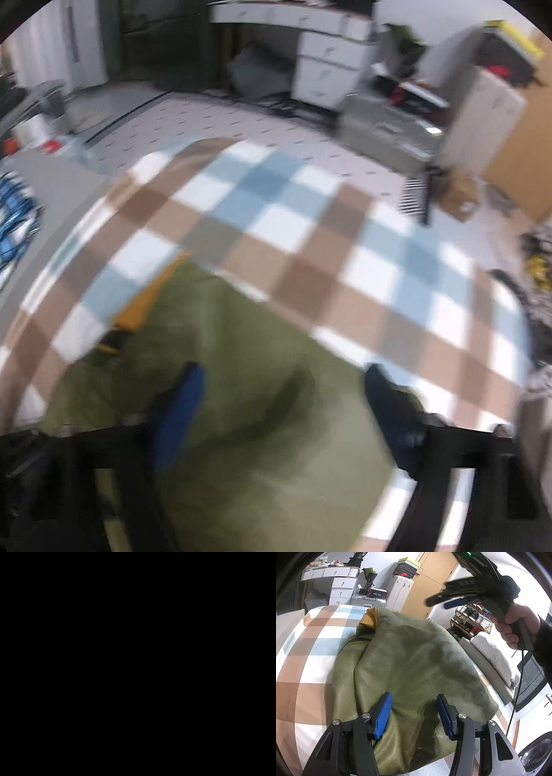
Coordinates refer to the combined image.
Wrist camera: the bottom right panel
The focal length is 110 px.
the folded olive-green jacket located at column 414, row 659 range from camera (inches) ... 5
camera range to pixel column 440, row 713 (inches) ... 4
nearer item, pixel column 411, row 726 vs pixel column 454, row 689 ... pixel column 411, row 726
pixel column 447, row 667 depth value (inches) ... 5
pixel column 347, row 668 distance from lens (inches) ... 4
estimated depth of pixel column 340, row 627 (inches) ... 7
